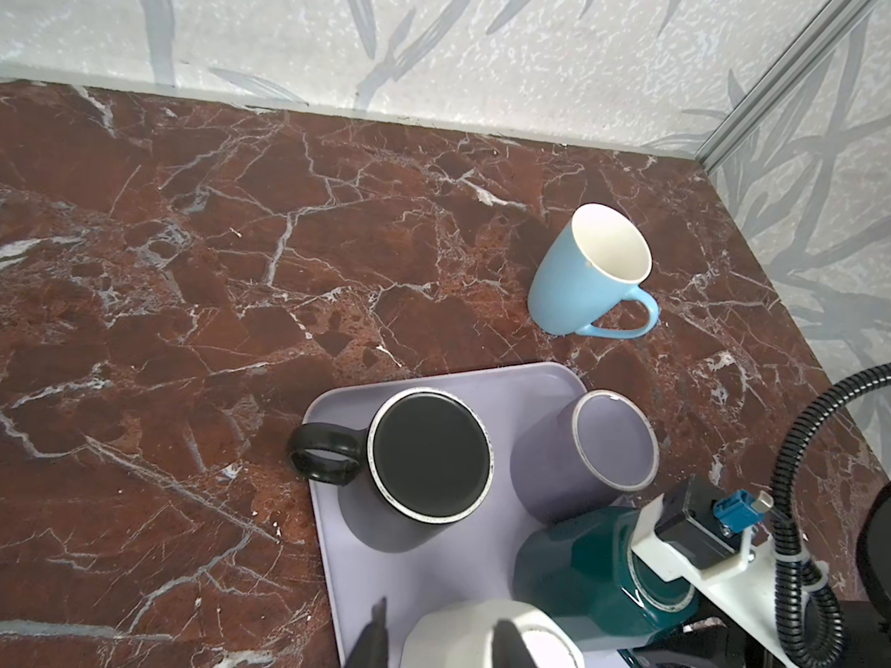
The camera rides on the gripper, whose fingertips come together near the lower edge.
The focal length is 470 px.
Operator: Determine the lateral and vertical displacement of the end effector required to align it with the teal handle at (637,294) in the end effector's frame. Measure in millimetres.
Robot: 176 right / 40 down
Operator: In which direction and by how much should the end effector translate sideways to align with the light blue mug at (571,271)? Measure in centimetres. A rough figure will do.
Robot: 12 right
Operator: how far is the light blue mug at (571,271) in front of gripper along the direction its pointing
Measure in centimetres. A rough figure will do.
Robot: 35
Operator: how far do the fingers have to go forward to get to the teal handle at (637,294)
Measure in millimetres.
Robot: 345
